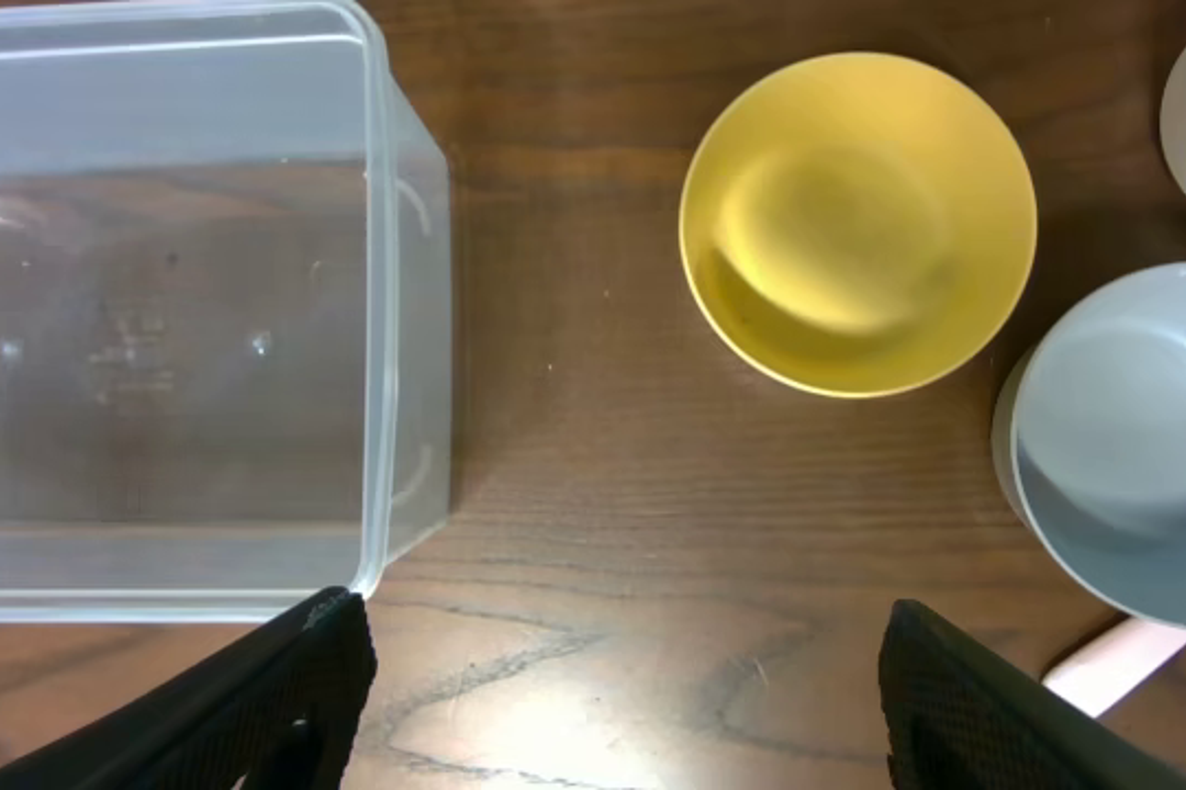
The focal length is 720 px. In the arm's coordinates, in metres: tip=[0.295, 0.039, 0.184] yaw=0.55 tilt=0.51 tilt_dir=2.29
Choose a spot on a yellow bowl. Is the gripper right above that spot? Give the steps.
Yellow bowl: at (857, 200)
Going straight down, the gripper lands at: (662, 513)
Gap right in the picture ~ 0.078 m
Gap up in the picture ~ 0.126 m
Picture right, in the arm's axes = (cos(yaw), sin(yaw)) = (cos(0.55), sin(0.55)) = (0.853, 0.523)
Picture up, in the arm's axes = (-sin(yaw), cos(yaw)) = (-0.523, 0.853)
Move = gap right * picture right + gap up * picture up = 0.078 * (0.853, 0.523) + 0.126 * (-0.523, 0.853) = (0.001, 0.148) m
Target = tip + move = (0.295, 0.039) + (0.001, 0.148) = (0.296, 0.187) m
Length of the move = sqrt(0.001**2 + 0.148**2) = 0.148 m
Lined up (within 0.02 m)? 0.148 >= 0.02, so no
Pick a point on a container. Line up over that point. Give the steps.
Container: at (185, 194)
Going straight down, the gripper lands at: (662, 513)
Gap right in the picture ~ -0.211 m
Gap up in the picture ~ 0.136 m
Picture right, in the arm's axes = (cos(yaw), sin(yaw)) = (cos(0.55), sin(0.55)) = (0.853, 0.523)
Picture up, in the arm's axes = (-sin(yaw), cos(yaw)) = (-0.523, 0.853)
Move = gap right * picture right + gap up * picture up = -0.211 * (0.853, 0.523) + 0.136 * (-0.523, 0.853) = (-0.251, 0.006) m
Target = tip + move = (0.295, 0.039) + (-0.251, 0.006) = (0.044, 0.045) m
Length of the move = sqrt((-0.251)**2 + 0.006**2) = 0.251 m
Lined up to begin with (within 0.02 m)? 0.251 >= 0.02, so no
